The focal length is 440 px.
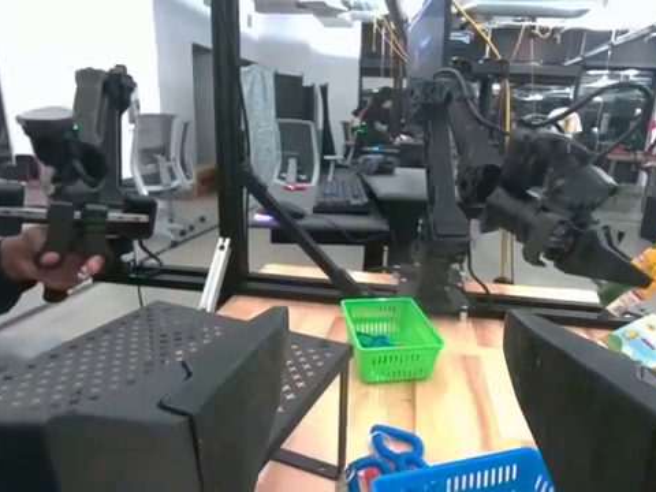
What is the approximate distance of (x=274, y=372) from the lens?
0.305 ft

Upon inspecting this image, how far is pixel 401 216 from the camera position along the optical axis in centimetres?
110.6

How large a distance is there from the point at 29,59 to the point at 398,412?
5063 millimetres

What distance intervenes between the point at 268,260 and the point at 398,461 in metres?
0.726

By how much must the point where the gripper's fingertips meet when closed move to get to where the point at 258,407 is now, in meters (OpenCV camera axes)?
(-0.033, 0.012, -0.023)

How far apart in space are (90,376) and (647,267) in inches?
19.98

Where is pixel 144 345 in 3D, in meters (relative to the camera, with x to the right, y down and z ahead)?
(-0.152, 0.083, 0.383)

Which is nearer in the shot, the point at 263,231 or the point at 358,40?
the point at 263,231

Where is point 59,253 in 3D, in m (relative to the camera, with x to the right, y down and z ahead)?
(-0.285, 0.008, 0.495)

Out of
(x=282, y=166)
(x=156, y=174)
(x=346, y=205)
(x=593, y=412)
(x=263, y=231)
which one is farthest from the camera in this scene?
(x=282, y=166)

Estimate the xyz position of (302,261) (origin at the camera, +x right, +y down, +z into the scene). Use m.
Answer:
(-0.058, 0.038, 1.075)

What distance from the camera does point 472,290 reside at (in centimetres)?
83.0

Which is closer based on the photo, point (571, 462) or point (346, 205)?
point (571, 462)

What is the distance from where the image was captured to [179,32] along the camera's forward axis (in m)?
4.650

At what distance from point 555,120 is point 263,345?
535mm

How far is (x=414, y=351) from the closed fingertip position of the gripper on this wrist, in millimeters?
461

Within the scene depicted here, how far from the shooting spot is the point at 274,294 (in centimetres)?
81.6

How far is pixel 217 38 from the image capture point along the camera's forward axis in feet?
2.325

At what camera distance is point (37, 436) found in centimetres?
3.6

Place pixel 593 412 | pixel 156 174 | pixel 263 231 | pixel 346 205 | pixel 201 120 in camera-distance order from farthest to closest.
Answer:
pixel 201 120 > pixel 156 174 > pixel 346 205 > pixel 263 231 > pixel 593 412

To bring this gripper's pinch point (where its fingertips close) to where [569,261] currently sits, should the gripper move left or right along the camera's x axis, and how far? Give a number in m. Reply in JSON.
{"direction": "right", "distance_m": 0.241}

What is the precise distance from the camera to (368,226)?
43.76 inches

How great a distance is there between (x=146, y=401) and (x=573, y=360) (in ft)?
0.224

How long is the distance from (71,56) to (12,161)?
1173mm

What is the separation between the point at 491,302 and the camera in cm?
77.4

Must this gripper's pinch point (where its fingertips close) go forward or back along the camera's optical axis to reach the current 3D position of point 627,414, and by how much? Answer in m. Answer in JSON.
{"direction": "back", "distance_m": 0.047}

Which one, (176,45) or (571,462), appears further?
(176,45)
